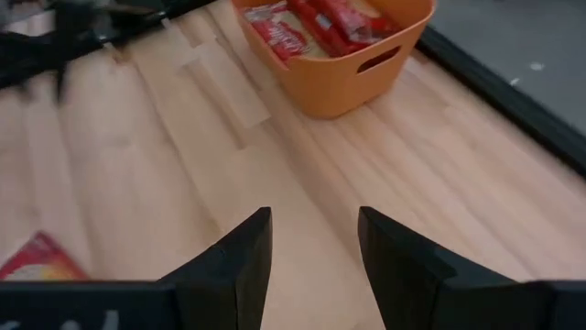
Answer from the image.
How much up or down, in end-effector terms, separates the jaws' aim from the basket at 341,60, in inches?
up: 2.0 inches

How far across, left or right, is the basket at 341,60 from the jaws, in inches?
right: 1.5 inches

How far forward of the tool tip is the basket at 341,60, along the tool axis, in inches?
about 8.6 inches

